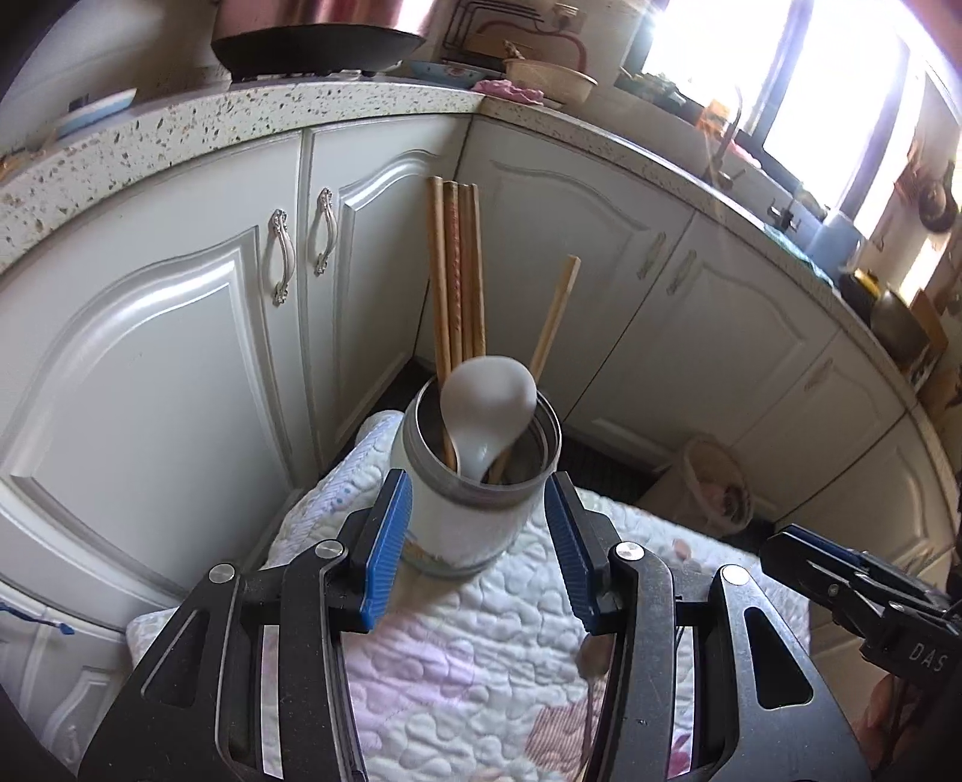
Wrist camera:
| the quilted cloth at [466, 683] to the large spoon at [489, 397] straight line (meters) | 0.195 |
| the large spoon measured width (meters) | 0.058 |
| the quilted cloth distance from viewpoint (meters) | 0.196 |
